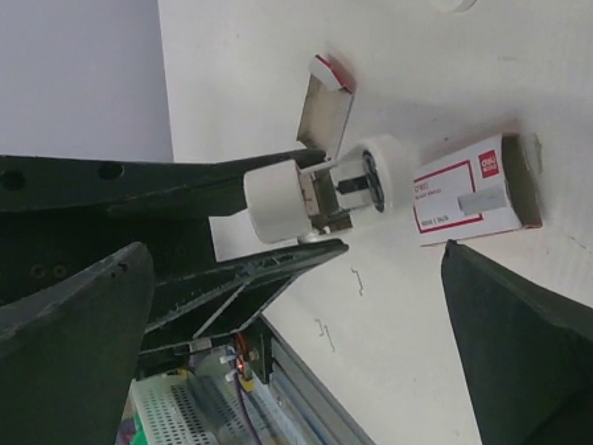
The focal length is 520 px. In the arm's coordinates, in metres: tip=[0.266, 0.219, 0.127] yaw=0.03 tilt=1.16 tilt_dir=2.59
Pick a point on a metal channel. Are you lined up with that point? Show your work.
Metal channel: pixel (344, 188)
Going straight down, the gripper lands at: (556, 190)
Error right in the image ≈ -0.010 m
Error up in the image ≈ 0.012 m
Image right, in the arm's axes = (cos(yaw), sin(yaw)) = (cos(0.03), sin(0.03)) = (1.000, 0.030)
Image up, in the arm's axes = (-sin(yaw), cos(yaw)) = (-0.030, 1.000)
Move = error right · image right + error up · image up = -0.010 · (1.000, 0.030) + 0.012 · (-0.030, 1.000) = (-0.010, 0.012) m
New position = tip + move = (0.266, 0.219) + (-0.010, 0.012) = (0.256, 0.231) m
Length of the move = √((-0.010)² + 0.012²) = 0.016 m
Lined up (within 0.02 m)? 0.016 < 0.02, so yes
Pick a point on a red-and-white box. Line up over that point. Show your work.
Red-and-white box: pixel (472, 192)
Going straight down, the gripper lands at: (556, 190)
Error right in the image ≈ -0.029 m
Error up in the image ≈ -0.009 m
Image right, in the arm's axes = (cos(yaw), sin(yaw)) = (cos(0.03), sin(0.03)) = (1.000, 0.030)
Image up, in the arm's axes = (-sin(yaw), cos(yaw)) = (-0.030, 1.000)
Move = error right · image right + error up · image up = -0.029 · (1.000, 0.030) + (-0.009) · (-0.030, 1.000) = (-0.029, -0.010) m
New position = tip + move = (0.266, 0.219) + (-0.029, -0.010) = (0.237, 0.209) m
Length of the move = √((-0.029)² + (-0.010)²) = 0.031 m
Already lined up (within 0.02 m)? 0.031 ≥ 0.02, so no
